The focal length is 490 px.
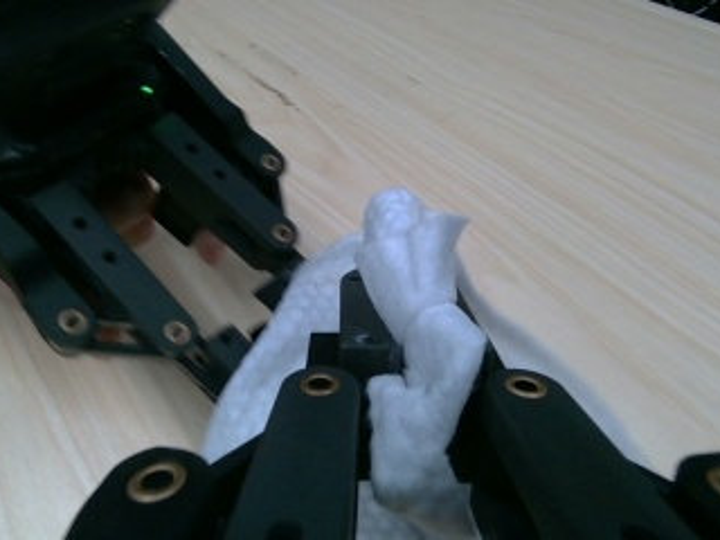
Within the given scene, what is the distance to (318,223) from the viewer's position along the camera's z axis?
0.766 ft

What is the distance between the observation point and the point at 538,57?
0.35m

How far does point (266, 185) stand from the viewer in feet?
0.48

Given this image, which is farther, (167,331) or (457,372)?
(167,331)

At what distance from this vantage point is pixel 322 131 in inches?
11.18

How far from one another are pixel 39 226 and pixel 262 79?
0.791 ft

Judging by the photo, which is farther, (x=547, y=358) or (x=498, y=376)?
(x=547, y=358)

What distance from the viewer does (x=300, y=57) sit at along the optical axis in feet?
1.13

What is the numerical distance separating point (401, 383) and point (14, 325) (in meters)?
0.18

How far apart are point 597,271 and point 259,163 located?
158 mm

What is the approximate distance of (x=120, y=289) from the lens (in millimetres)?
110

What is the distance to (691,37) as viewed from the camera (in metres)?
0.38

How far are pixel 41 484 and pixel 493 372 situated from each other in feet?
0.51

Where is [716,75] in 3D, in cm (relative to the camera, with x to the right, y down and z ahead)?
(24.4, -13.4, 34.2)

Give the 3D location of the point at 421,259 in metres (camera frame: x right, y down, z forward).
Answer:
(0.010, -0.002, 0.082)

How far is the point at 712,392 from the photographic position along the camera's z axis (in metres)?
0.18

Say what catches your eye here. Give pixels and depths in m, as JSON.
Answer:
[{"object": "wipe", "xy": [419, 338], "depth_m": 0.076}]

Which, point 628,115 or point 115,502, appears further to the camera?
point 628,115
